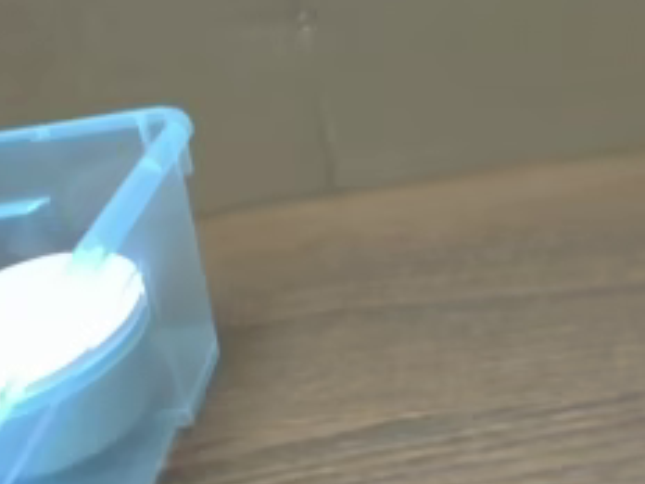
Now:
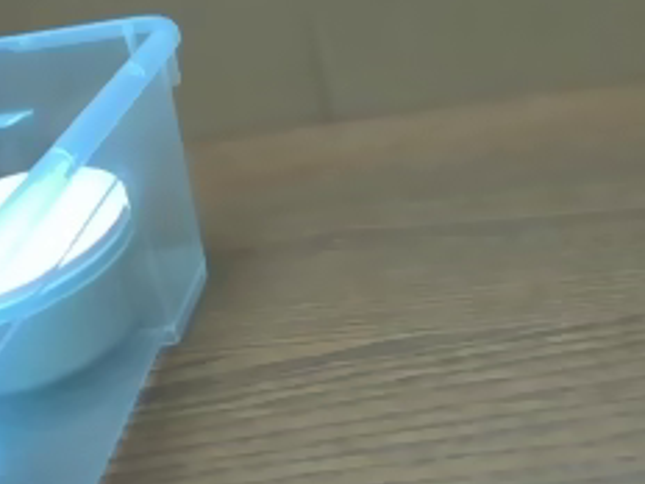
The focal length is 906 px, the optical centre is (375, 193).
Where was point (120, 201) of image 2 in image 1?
[139, 285]
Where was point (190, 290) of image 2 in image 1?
[203, 370]
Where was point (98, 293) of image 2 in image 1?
[118, 383]
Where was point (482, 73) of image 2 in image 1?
[481, 146]
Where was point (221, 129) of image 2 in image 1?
[229, 203]
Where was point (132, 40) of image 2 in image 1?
[146, 132]
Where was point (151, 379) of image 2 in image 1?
[168, 461]
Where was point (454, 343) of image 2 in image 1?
[460, 422]
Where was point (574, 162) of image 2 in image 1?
[572, 236]
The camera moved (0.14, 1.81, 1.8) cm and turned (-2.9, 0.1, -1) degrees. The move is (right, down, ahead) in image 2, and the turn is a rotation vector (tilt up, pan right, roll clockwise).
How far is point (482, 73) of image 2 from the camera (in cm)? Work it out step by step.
In image 1: (481, 146)
Lens distortion: small
Without the rotation = (481, 146) rotated by (2.9, -0.1, 1) degrees = (481, 102)
Disparity in y = 102 − 73 = 29 px
Pixels from centre = 102 − 193 = -91 px
Depth = (focal length × move down − pixels from centre × move ahead) / disparity = (906 × 1.81 − (-91) × 1.8) / 29 = (1639.86 − (-163.8)) / 29 = 1803.66 / 29 = 62.2 cm
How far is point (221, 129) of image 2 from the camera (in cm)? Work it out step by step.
In image 1: (229, 203)
Lens distortion: small
Without the rotation = (229, 203) rotated by (2.9, -0.1, 1) degrees = (228, 155)
Disparity in y = 155 − 129 = 26 px
Pixels from centre = 155 − 193 = -38 px
Depth = (focal length × move down − pixels from centre × move ahead) / disparity = (906 × 1.81 − (-38) × 1.8) / 26 = (1639.86 − (-68.4)) / 26 = 1708.26 / 26 = 65.7 cm
